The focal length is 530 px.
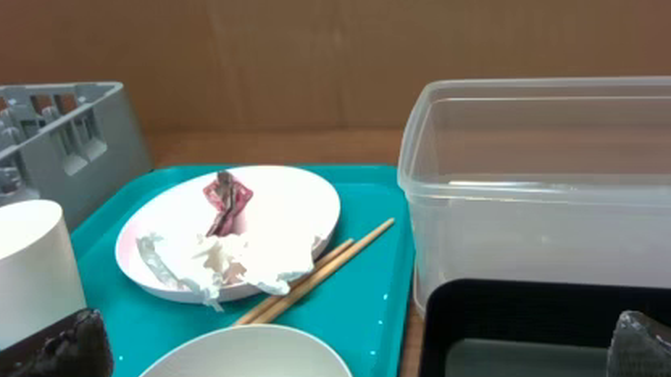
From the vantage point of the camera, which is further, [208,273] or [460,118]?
[460,118]

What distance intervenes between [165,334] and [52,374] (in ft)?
1.00

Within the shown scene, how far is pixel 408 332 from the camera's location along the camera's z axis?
344 millimetres

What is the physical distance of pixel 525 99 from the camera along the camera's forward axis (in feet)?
1.45

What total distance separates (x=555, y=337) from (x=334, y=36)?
0.40 metres

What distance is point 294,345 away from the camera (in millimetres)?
293

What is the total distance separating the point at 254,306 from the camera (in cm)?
38.2

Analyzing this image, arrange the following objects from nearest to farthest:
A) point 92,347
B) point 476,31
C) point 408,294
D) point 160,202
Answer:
point 92,347, point 408,294, point 160,202, point 476,31

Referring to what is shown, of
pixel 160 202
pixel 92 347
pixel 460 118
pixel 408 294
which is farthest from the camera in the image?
pixel 160 202

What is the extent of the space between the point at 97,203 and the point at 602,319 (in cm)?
44.8

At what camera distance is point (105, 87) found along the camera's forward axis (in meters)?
0.57

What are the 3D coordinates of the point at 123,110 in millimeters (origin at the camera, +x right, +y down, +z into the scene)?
(-224, -84, 558)

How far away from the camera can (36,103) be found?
623mm

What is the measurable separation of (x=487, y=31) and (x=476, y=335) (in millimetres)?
348

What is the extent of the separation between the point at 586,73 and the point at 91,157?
1.693 ft

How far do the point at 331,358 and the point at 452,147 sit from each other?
256 mm

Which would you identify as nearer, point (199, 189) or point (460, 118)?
point (460, 118)

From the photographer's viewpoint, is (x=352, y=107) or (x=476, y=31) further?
(x=352, y=107)

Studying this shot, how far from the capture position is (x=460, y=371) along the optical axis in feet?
1.02

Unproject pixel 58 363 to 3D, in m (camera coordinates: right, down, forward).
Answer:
(-0.042, 0.027, 0.084)

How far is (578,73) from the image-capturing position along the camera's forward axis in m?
0.55

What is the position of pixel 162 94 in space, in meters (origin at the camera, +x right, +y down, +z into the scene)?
(-0.227, -0.125, 0.690)

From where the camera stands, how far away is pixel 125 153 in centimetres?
56.0
